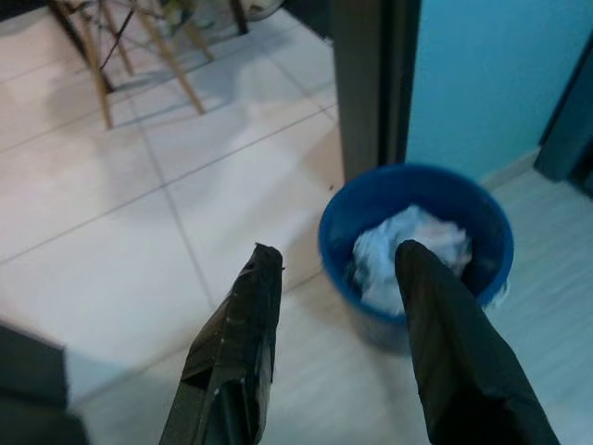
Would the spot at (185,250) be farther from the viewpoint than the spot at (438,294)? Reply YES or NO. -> YES
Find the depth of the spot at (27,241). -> 104.3 cm
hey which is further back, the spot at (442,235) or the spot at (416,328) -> The spot at (442,235)
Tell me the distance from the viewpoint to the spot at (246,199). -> 102.9 cm
